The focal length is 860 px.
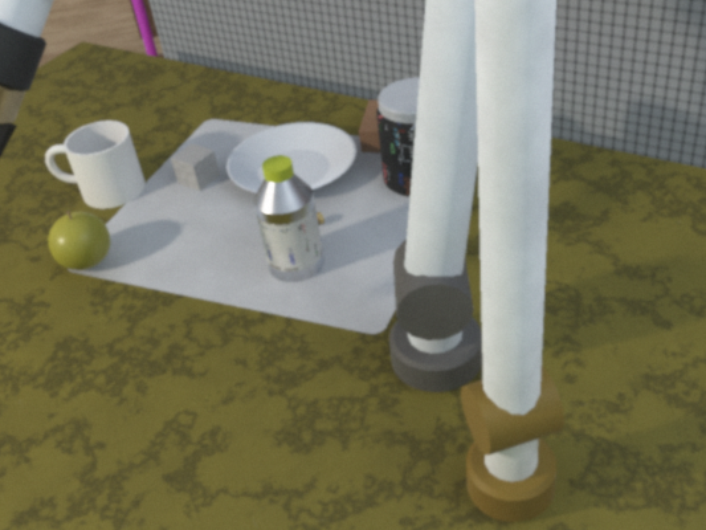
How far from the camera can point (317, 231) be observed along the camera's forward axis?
0.892 meters

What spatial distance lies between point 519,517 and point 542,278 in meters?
0.220

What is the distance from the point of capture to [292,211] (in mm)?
851

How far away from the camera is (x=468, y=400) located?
626 millimetres

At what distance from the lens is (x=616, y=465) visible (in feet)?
2.270

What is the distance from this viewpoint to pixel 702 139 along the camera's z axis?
1160 millimetres

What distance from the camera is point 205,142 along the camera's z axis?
114.8 centimetres

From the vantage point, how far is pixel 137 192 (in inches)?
41.88

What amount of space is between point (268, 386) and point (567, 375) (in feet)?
0.891

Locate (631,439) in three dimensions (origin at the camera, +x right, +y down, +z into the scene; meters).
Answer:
(0.228, 0.143, 0.710)

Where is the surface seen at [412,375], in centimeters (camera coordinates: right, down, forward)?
(5.3, 9.8, 76.3)

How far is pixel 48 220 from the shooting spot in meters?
1.048

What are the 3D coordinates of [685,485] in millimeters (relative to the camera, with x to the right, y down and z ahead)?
(257, 171, 672)

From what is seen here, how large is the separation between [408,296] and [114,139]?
21.30 inches

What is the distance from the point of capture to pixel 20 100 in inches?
27.72

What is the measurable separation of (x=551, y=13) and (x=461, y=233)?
10.98 inches
